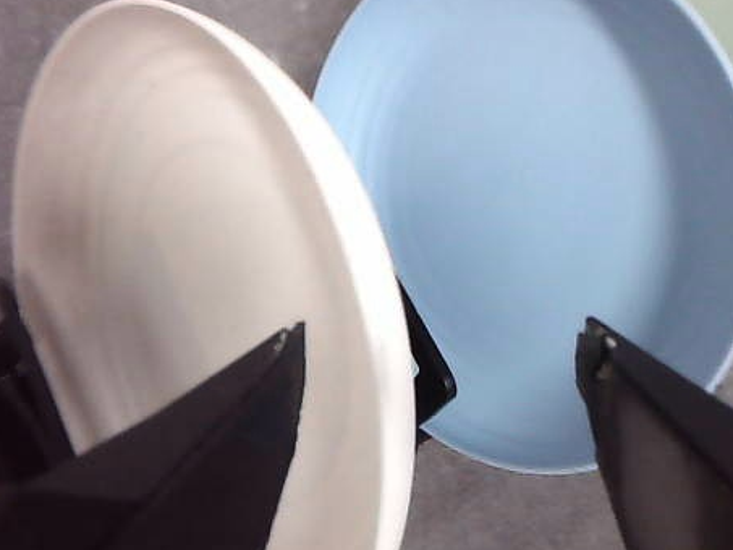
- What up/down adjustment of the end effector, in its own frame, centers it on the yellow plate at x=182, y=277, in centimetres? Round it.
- Down 4cm.
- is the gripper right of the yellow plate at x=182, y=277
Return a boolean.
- True
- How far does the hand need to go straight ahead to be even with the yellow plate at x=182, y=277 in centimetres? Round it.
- Around 10cm.
